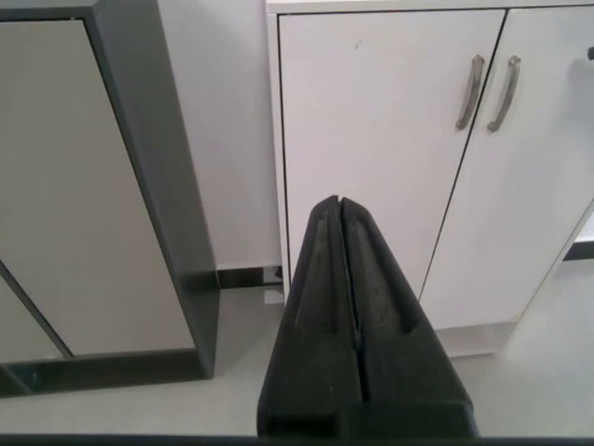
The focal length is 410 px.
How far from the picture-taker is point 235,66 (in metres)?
0.676

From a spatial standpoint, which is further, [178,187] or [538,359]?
[538,359]

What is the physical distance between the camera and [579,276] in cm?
102.9

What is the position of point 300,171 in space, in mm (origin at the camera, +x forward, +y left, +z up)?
(501, -3, 62)

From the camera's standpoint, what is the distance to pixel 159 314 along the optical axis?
26.80 inches

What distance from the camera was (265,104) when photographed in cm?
72.6

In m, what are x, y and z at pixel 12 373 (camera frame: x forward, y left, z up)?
(0.807, 0.556, -0.294)

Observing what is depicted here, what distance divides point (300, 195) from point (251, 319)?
1.741ft

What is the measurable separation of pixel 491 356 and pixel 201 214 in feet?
2.314

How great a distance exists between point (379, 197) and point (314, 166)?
0.346 feet

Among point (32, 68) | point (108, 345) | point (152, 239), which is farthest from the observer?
point (108, 345)

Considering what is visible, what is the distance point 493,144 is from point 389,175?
0.435 feet

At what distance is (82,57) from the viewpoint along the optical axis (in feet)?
1.296

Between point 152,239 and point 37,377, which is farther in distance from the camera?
point 37,377

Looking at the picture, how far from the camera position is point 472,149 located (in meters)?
0.508

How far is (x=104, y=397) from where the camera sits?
0.852 m

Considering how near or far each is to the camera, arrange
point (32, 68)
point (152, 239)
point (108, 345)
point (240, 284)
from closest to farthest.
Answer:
point (32, 68)
point (152, 239)
point (108, 345)
point (240, 284)

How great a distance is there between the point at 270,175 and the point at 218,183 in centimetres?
10.7

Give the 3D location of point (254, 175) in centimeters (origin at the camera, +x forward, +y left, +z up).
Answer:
(82.4, 8.6, 9.5)

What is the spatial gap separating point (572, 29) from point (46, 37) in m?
0.513

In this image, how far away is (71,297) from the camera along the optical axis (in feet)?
2.094

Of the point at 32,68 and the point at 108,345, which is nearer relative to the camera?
the point at 32,68

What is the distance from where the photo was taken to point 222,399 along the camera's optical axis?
847 millimetres
